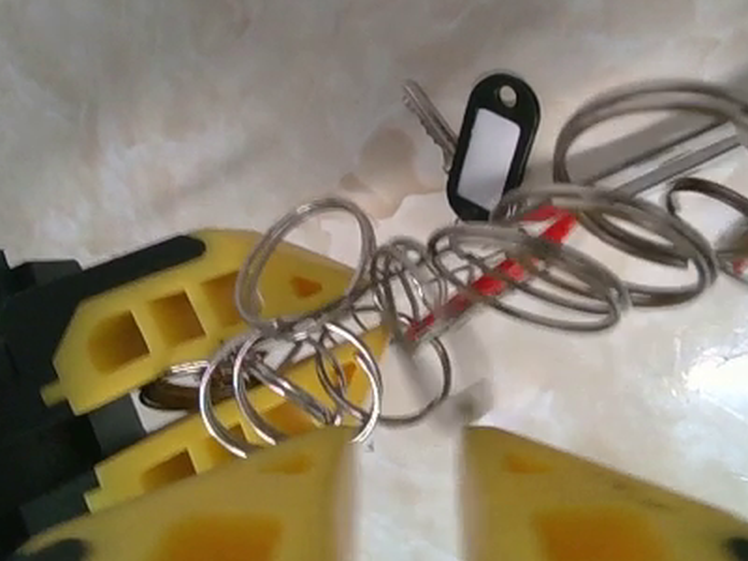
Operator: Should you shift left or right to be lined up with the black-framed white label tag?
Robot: Looks like right.
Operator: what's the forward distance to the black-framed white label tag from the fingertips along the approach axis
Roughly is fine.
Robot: Around 13cm to go.
